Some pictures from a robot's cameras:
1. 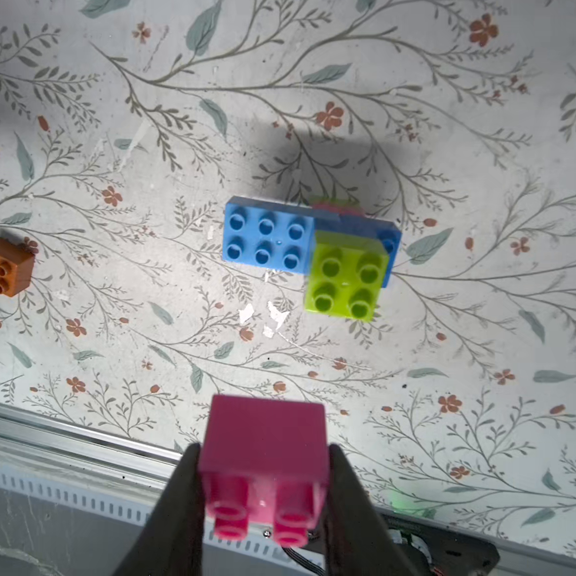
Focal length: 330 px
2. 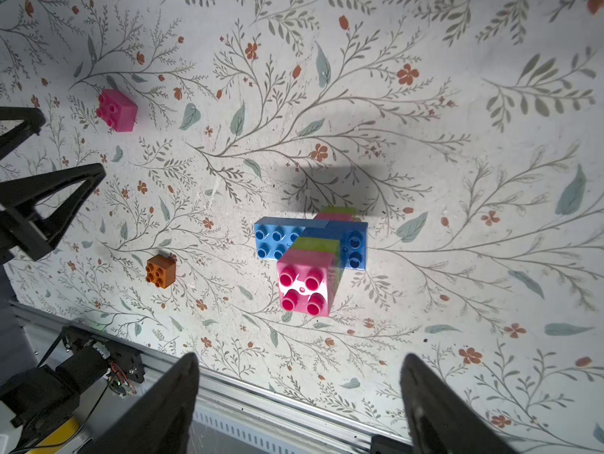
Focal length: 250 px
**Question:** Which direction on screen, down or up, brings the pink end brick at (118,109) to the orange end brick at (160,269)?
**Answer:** down

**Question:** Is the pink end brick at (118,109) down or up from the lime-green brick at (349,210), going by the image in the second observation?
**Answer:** up

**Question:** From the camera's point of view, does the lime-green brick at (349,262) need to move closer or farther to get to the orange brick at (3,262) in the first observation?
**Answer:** farther

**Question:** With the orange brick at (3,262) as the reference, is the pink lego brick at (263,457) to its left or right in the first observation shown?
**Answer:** right

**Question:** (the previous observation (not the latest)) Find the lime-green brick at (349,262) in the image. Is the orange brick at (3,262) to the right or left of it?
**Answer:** left

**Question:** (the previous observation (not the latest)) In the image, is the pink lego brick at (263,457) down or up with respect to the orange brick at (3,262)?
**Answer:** down

